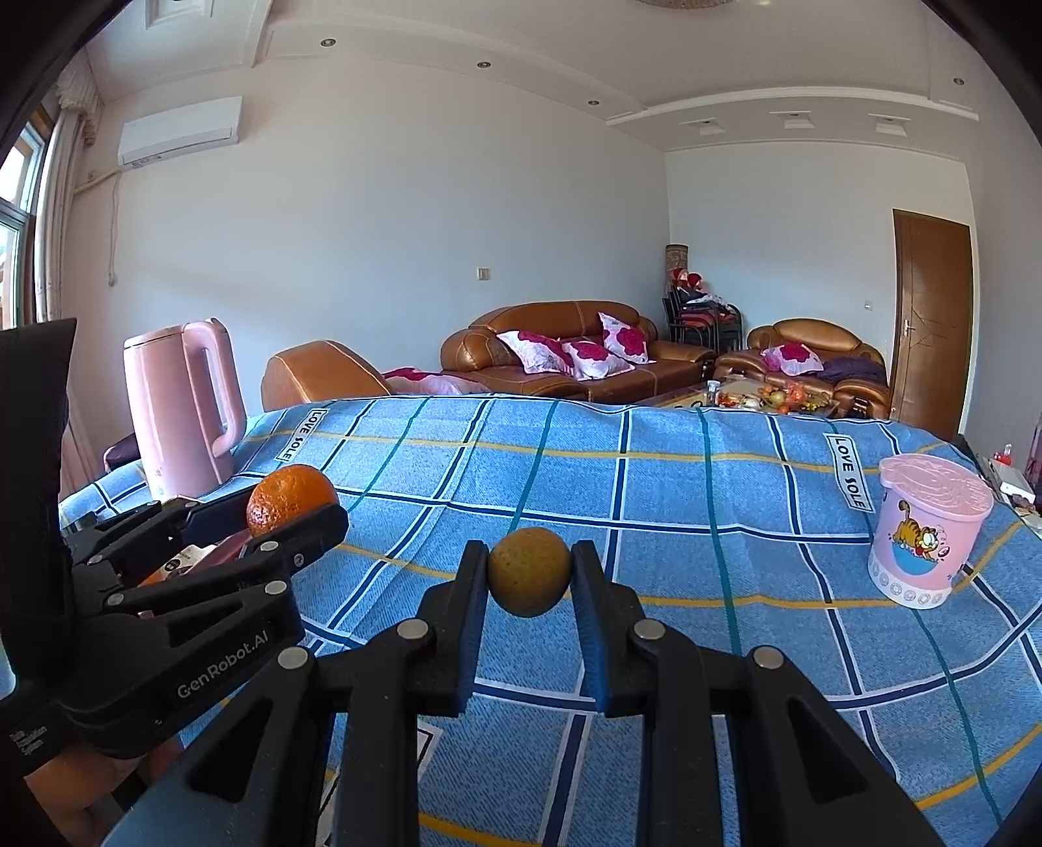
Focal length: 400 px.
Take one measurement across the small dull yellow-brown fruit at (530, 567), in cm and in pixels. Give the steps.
True size ≈ 2.7 cm
Edge pixels: (530, 527), (530, 617)
Size in the image = 617 − 527 = 90 px
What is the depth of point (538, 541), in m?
0.114
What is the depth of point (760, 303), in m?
3.351
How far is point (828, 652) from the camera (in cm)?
15.7
